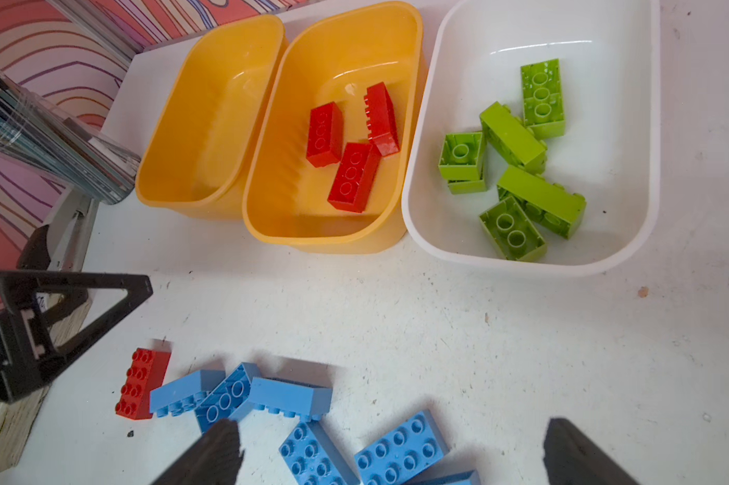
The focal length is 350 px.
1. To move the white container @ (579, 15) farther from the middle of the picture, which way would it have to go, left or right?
right
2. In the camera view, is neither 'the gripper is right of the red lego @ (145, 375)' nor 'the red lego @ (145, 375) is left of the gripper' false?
yes
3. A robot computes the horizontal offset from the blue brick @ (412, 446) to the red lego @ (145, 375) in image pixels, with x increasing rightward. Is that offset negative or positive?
negative
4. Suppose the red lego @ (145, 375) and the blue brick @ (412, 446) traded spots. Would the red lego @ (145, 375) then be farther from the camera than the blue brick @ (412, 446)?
no
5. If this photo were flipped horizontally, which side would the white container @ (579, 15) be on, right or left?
left
